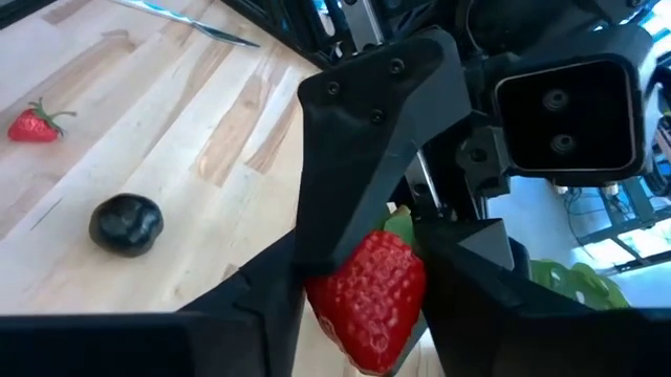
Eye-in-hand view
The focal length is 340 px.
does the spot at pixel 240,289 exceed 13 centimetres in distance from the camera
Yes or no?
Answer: no
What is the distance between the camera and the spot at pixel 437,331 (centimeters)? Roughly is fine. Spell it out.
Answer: nine centimetres
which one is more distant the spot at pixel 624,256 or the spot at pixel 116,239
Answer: the spot at pixel 624,256
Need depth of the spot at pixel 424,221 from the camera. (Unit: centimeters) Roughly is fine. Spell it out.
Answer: fifteen centimetres
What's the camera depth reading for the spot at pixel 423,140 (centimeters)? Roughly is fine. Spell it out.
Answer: eleven centimetres
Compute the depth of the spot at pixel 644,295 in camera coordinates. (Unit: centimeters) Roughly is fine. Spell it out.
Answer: two hundred eighty centimetres
